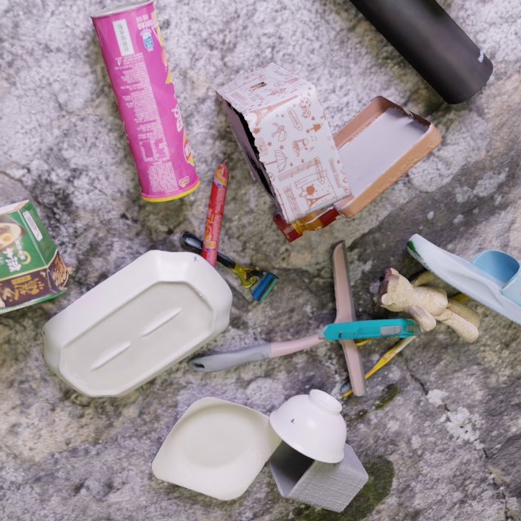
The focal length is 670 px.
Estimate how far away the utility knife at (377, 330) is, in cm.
93.0
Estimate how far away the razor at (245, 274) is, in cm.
87.4
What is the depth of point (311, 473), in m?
0.966
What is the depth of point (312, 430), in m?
0.918
